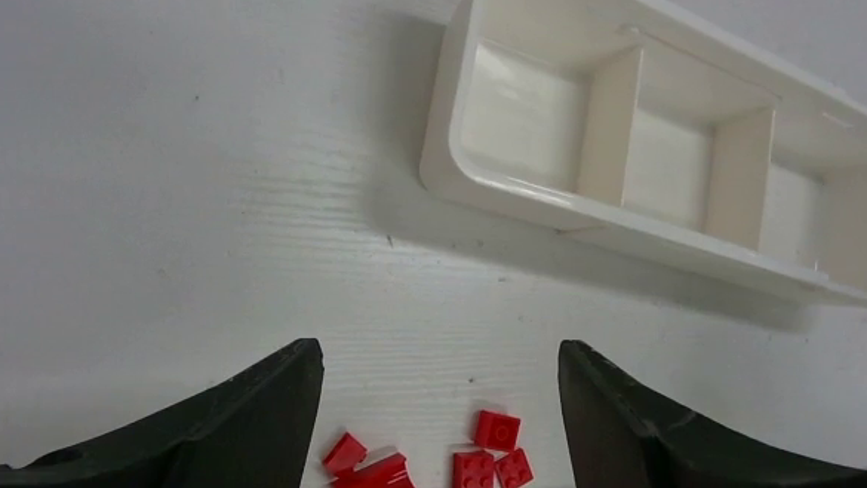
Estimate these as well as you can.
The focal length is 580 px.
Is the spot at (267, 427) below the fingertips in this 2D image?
Yes.
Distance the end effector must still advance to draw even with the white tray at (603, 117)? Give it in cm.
Close to 15.2 cm.
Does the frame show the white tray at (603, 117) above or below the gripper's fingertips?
The white tray at (603, 117) appears above the gripper's fingertips in the frame.
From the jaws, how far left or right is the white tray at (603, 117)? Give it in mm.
69 mm right, approximately.
